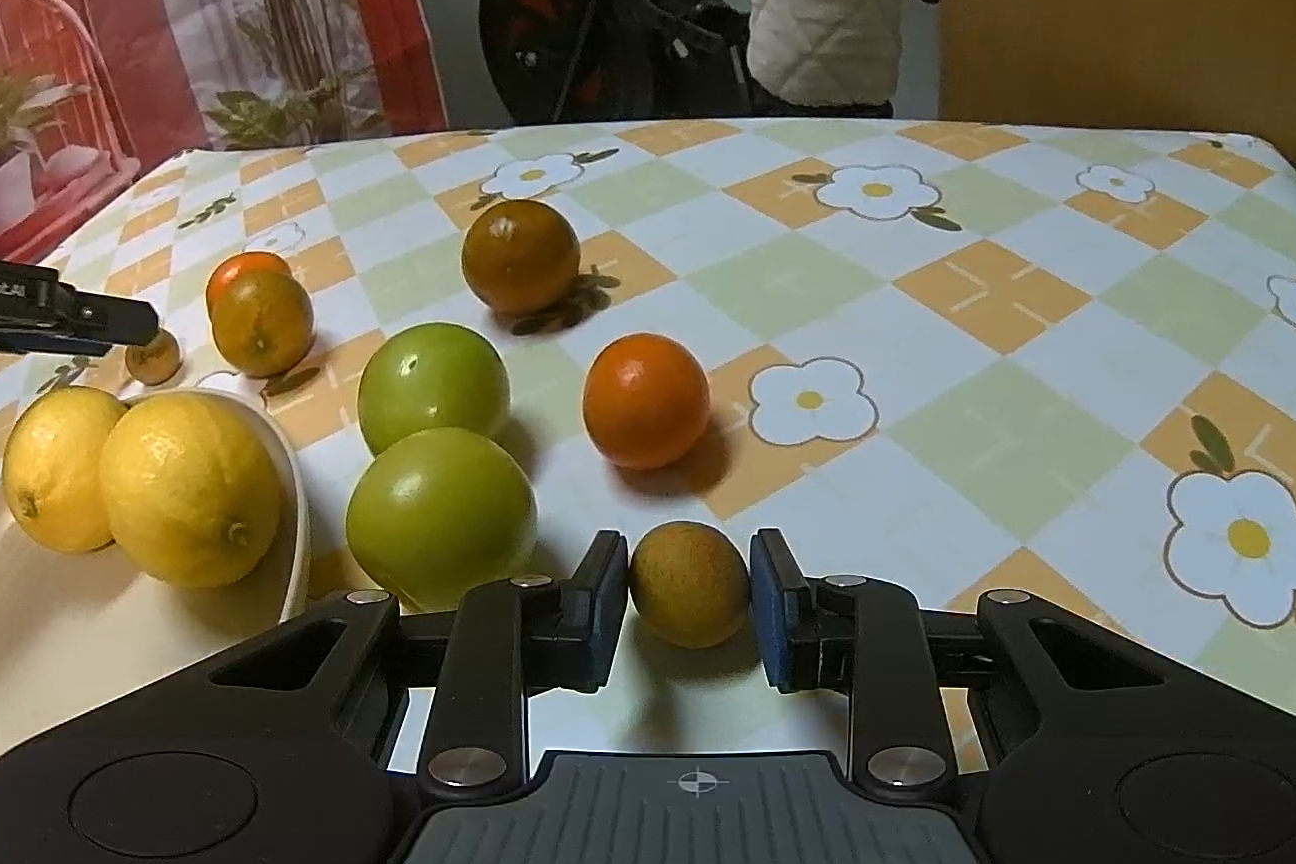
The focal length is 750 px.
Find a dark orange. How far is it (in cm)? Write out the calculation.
Pixel: (648, 393)
Edge pixels: (646, 333), (646, 469)
Span in the image = 469 - 333 = 136 px
True span ≈ 3.7 cm
Distance = focal length * true span / span in the image = 750 * 3.7 / 136 = 20.4 cm
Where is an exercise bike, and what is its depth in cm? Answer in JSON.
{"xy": [598, 23], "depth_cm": 113.6}
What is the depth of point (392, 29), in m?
1.008
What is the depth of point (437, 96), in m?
1.118
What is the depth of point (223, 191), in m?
0.459
